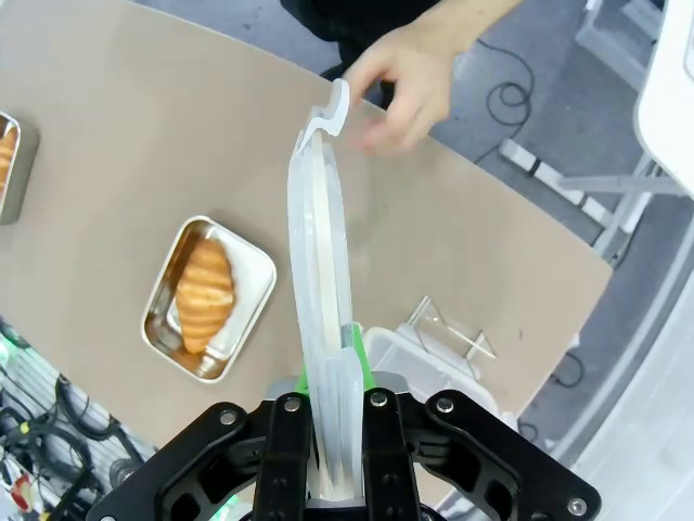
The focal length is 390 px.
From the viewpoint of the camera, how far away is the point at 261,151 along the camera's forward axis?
465 mm

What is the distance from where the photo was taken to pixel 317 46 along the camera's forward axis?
1.201 meters

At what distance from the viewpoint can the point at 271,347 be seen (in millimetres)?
486

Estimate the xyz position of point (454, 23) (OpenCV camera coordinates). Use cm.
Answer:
(9.6, -22.5, 30.9)

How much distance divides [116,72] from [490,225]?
600mm

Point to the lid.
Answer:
(322,240)

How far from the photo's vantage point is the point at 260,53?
0.452 meters

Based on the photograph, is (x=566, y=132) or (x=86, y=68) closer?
(x=86, y=68)

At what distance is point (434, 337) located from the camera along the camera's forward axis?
45.8 cm

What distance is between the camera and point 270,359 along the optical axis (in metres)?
0.488

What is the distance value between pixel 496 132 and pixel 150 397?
1.292m

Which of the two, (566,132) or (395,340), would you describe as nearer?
(395,340)

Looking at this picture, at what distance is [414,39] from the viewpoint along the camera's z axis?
11.90 inches

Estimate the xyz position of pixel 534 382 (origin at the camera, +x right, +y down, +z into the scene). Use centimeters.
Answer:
(23.1, 14.7, 44.6)

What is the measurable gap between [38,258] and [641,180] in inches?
49.31

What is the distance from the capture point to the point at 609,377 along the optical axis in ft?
4.259

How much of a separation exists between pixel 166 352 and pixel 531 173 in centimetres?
124.9

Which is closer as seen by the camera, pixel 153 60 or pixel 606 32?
pixel 153 60
